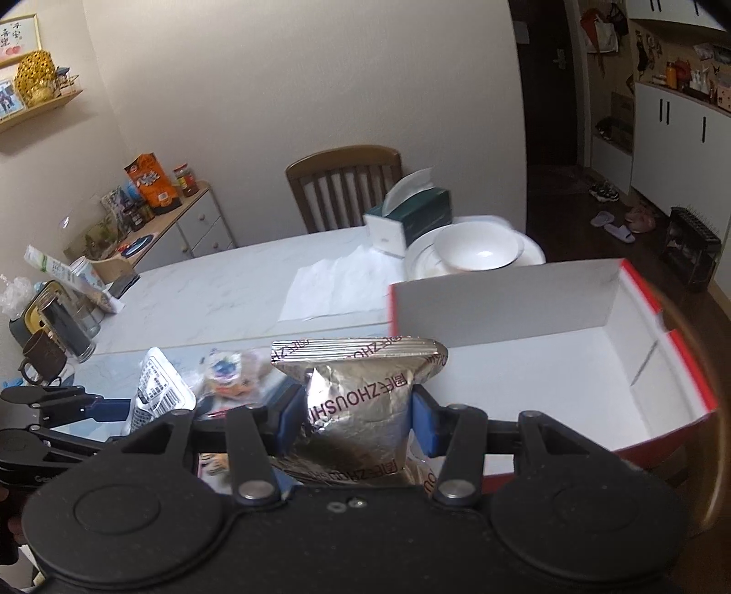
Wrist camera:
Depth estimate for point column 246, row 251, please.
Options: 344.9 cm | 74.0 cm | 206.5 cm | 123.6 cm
74.0 cm
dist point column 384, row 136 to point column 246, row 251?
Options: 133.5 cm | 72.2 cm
72.2 cm
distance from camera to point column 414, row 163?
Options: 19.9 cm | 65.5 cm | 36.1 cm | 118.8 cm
118.8 cm
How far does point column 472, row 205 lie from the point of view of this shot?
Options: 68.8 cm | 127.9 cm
127.9 cm
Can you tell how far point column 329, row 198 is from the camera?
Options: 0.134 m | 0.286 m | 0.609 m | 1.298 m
1.298 m
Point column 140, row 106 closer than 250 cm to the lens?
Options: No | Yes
Yes
